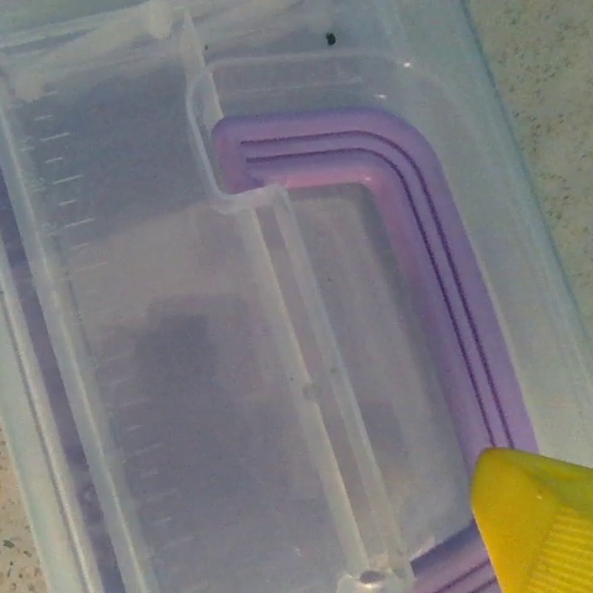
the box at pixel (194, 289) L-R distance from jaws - left by 19 mm
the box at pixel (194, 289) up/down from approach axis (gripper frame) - down by 29 mm
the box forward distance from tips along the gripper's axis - 138 mm
